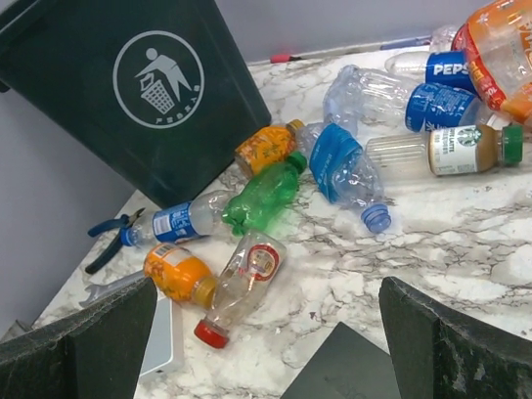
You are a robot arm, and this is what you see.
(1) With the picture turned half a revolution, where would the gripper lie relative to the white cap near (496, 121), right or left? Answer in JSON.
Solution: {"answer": "right"}
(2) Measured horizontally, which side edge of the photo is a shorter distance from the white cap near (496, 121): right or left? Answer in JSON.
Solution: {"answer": "right"}
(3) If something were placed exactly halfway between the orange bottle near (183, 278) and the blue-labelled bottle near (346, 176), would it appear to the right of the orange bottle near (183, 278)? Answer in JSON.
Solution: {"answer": "yes"}
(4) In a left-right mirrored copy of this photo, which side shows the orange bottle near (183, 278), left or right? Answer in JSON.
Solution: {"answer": "right"}
